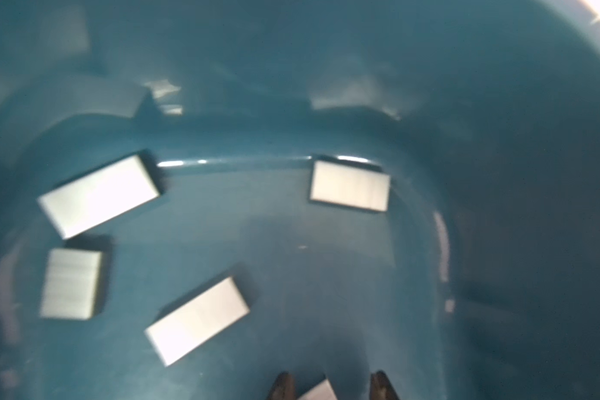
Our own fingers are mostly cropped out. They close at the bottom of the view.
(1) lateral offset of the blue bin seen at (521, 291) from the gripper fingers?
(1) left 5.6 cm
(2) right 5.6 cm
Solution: 2
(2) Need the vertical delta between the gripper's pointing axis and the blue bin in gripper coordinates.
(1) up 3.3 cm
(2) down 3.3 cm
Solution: 1
